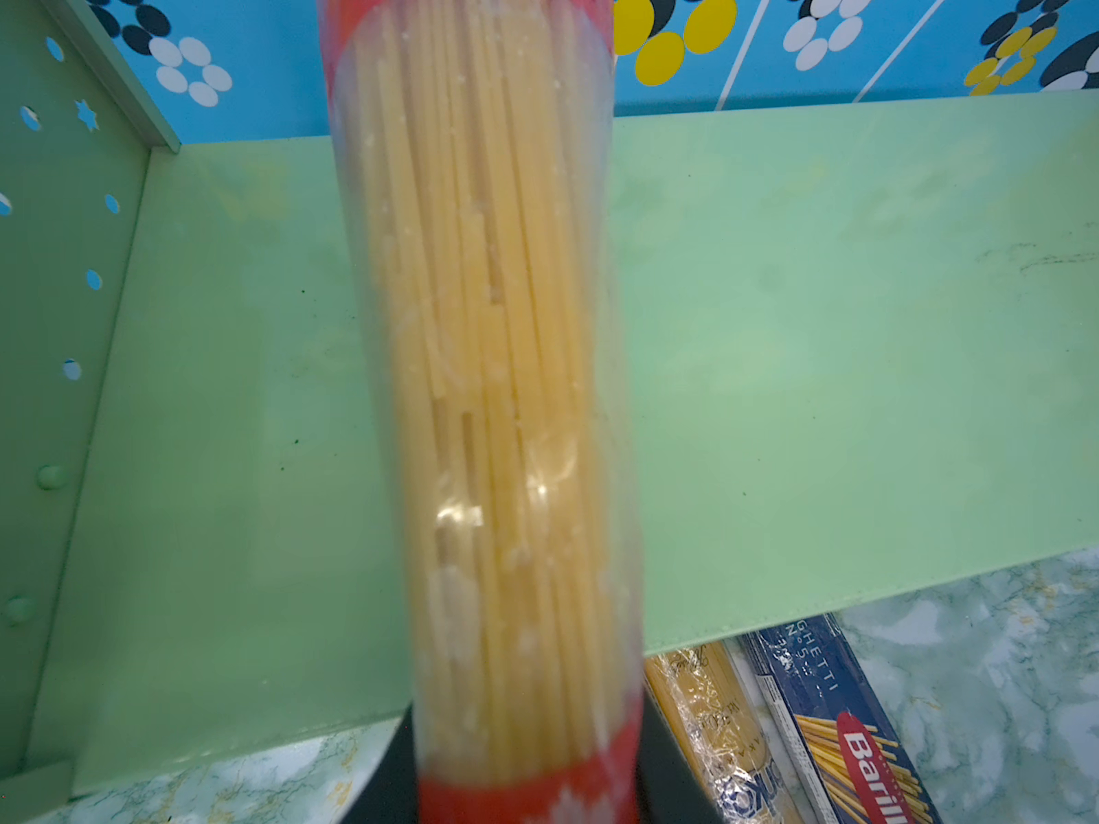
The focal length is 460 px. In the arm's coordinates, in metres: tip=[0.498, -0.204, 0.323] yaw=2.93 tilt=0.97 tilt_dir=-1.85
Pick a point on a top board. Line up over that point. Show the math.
Top board: at (841, 358)
Where the gripper would land: (515, 649)
Gap right in the picture ≈ 0.115 m
Gap up in the picture ≈ 0.084 m
Picture right, in the arm's axes = (cos(yaw), sin(yaw)) = (cos(2.93), sin(2.93)) = (-0.978, 0.210)
Picture up, in the arm's axes = (-sin(yaw), cos(yaw)) = (-0.210, -0.978)
Move = gap right · picture right + gap up · picture up = 0.115 · (-0.978, 0.210) + 0.084 · (-0.210, -0.978) = (-0.130, -0.058) m
Target = tip + move = (0.498, -0.204) + (-0.130, -0.058) = (0.368, -0.262) m
Length of the move = √((-0.130)² + (-0.058)²) = 0.142 m
Lined up to begin with (within 0.02 m)? 0.142 ≥ 0.02, so no
